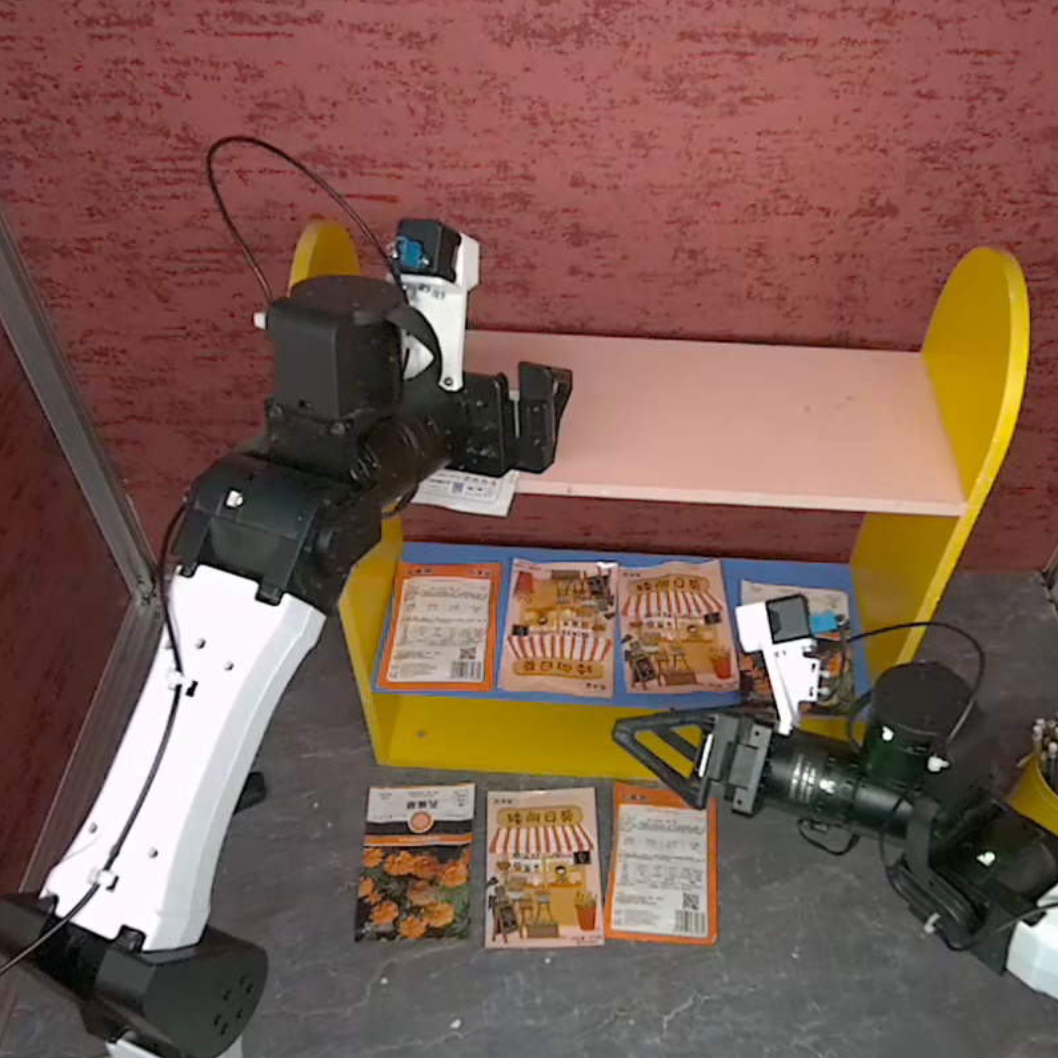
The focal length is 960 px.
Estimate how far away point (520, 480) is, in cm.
72.9
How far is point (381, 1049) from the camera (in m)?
0.862
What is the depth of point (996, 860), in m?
0.560
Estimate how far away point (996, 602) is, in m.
1.213
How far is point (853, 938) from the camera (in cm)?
93.0
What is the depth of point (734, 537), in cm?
123.4
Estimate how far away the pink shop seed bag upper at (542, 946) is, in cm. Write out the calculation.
Actual span ~ 11.5 cm
Endpoints: (483, 948), (602, 945)
Apparent span = sqrt((602 - 483)**2 + (948 - 945)**2) = 119 px
Depth = focal length * actual span / apparent span = 960 * 11.5 / 119 = 92.8 cm
